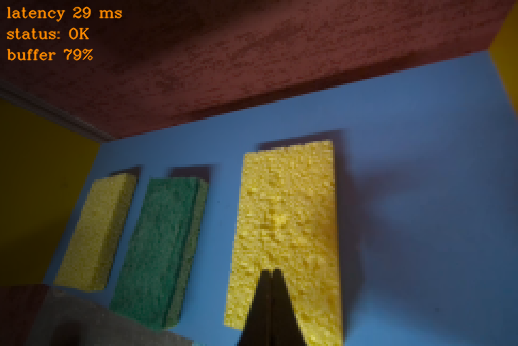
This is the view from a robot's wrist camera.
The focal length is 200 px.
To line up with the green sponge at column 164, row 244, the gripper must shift left.
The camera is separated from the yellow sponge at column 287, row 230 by 133 mm.
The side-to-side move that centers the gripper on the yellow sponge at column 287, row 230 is 14 mm to the right.
